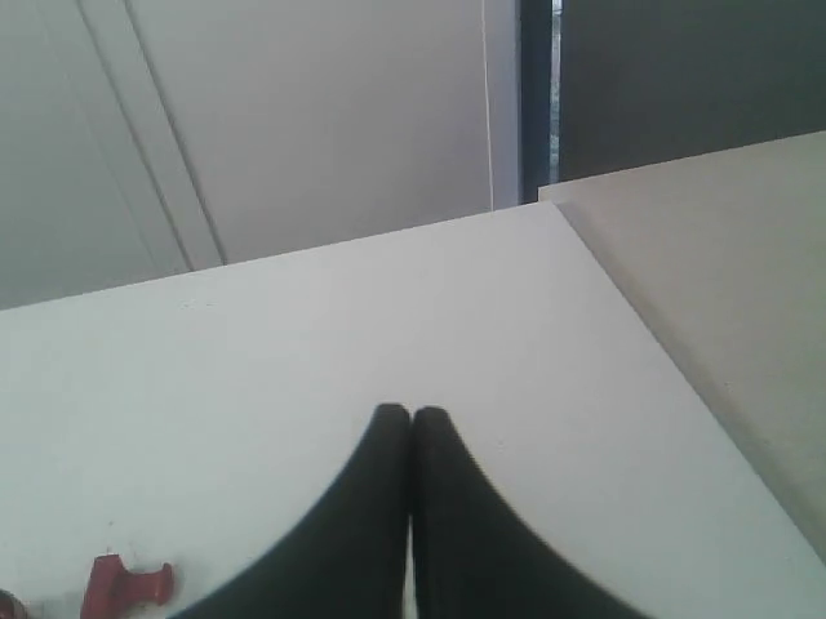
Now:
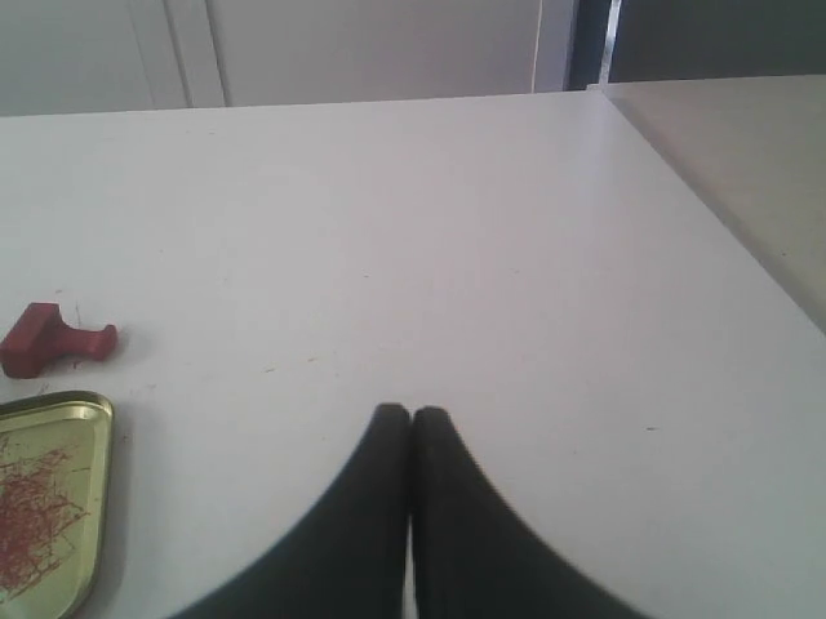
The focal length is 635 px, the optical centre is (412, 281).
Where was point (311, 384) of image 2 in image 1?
hidden
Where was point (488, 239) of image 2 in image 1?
[476, 406]
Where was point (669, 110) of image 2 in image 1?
[616, 221]
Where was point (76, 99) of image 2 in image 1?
[71, 262]
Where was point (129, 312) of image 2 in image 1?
[177, 539]
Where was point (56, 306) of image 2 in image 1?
[117, 556]
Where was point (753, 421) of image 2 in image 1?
[716, 591]
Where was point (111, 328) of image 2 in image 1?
[167, 566]
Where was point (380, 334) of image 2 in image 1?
hidden
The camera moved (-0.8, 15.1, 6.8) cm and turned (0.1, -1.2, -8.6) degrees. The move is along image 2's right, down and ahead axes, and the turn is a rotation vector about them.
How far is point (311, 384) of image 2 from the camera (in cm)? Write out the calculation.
Match in image 1: hidden, so can't triangulate
Depth: about 37.0 cm
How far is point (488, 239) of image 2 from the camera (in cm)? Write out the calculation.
Match in image 1: (476, 406)
Lens distortion: small
Corrected for the turn = (476, 406) rotated by (-0.1, 1.2, 8.6) degrees = (470, 417)
Shift in y = 417 - 239 = 178 px
Pixels from centre = 417 - 281 = 136 px
Depth = (focal length * move down - pixels from centre * move ahead) / shift = (635 * 15.1 - 136 * 6.8) / 178 = (9588.5 - 924.8) / 178 = 8663.7 / 178 = 48.7 cm
